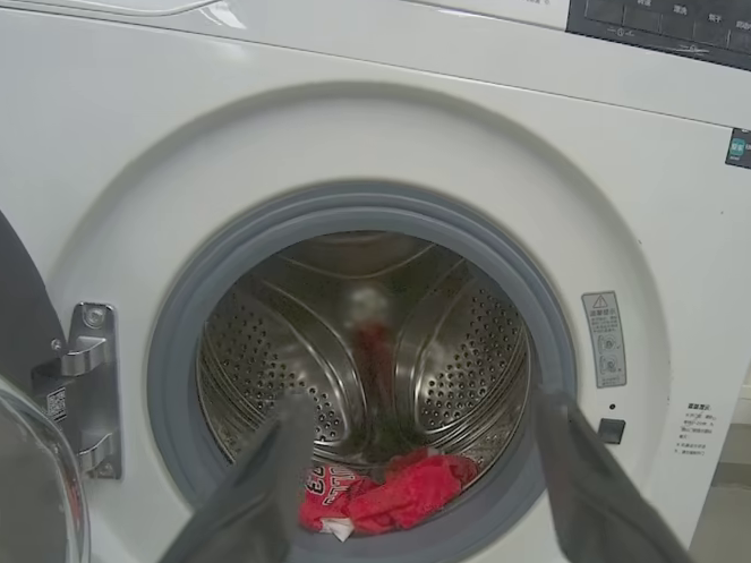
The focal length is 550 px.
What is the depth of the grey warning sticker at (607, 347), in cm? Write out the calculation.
Actual size: about 8.2 cm
Edge pixels: (598, 292), (615, 387)
Apparent size = sqrt((615 - 598)^2 + (387 - 292)^2) = 97 px
Depth = focal length * actual size / apparent size = 550 * 8.2 / 97 = 46.5 cm
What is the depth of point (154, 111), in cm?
34.2
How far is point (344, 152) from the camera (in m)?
0.377
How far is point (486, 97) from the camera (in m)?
0.358
